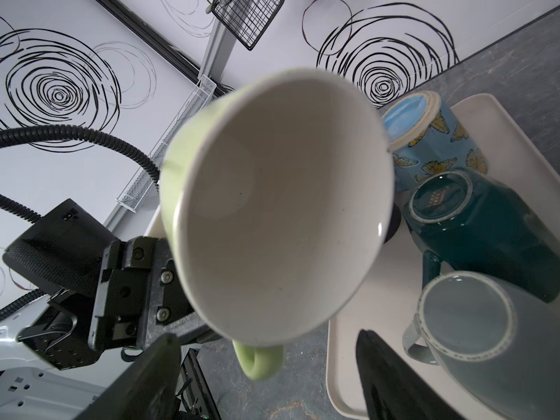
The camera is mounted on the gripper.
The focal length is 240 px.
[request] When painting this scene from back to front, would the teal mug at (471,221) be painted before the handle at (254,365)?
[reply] yes
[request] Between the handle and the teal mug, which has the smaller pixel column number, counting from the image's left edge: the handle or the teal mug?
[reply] the handle
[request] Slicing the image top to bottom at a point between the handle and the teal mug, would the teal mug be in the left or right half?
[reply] right
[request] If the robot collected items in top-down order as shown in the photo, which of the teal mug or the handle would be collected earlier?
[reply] the teal mug
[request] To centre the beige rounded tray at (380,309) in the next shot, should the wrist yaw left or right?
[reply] right
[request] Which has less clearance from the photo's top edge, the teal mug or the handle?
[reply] the teal mug
